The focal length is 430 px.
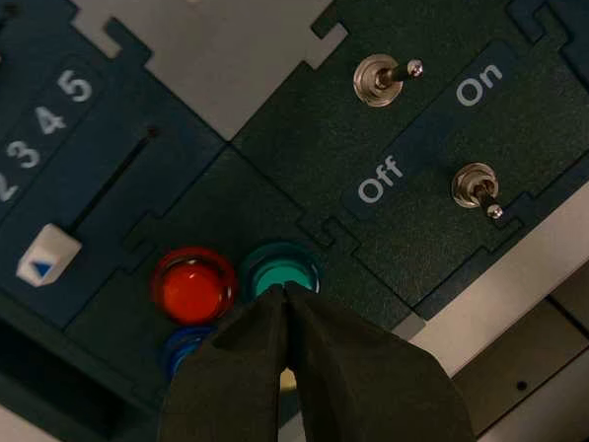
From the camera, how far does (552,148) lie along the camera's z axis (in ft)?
0.539

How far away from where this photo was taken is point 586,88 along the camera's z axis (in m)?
0.159

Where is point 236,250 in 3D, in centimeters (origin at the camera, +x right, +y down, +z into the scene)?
(-2.2, 1.1, 16.0)

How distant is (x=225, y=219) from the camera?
0.156 meters

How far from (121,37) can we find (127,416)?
15.5 centimetres

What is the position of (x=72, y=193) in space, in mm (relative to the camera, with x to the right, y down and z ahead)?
(-79, -10, 145)

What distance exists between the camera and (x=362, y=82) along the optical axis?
0.147m

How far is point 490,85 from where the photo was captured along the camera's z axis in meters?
0.154

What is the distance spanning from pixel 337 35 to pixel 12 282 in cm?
14.7

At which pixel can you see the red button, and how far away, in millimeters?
(193, 286), 152 millimeters

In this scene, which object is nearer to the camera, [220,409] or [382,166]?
[220,409]

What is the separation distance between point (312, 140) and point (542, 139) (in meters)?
0.084

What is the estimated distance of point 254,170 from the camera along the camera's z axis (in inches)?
5.97

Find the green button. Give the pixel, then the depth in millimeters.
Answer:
[280, 270], 157 millimeters

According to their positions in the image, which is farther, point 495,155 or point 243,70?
point 495,155

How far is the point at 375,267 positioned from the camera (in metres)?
0.170

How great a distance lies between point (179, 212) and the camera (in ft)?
0.500

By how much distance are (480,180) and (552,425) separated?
33.6 centimetres

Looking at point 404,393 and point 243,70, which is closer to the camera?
point 404,393
